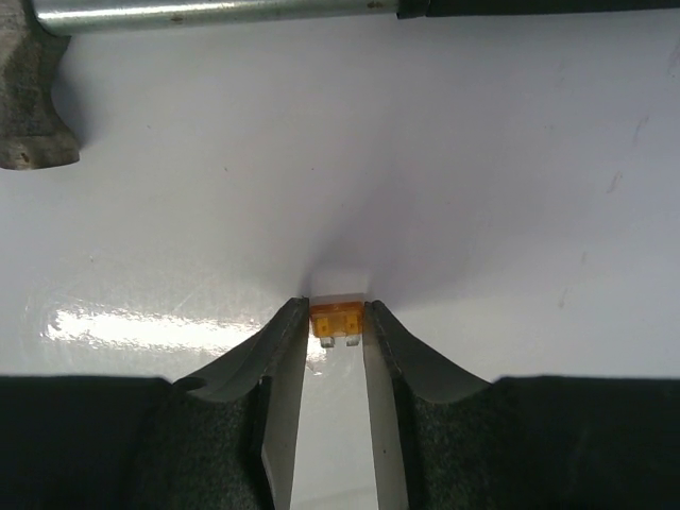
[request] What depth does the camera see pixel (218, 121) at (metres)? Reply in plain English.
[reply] From where the picture was taken, pixel (218, 121) is about 0.123 metres away.
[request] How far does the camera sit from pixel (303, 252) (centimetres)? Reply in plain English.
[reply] The range from the camera to pixel (303, 252) is 14.2 centimetres.
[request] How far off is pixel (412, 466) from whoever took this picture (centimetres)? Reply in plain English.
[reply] Pixel (412, 466) appears at a camera distance of 5.8 centimetres.
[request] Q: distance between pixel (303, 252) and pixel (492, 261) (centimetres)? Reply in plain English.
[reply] distance from pixel (303, 252) to pixel (492, 261) is roughly 6.6 centimetres
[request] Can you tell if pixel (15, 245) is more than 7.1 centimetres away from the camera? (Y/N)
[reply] Y
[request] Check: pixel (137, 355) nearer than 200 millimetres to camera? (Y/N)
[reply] Y
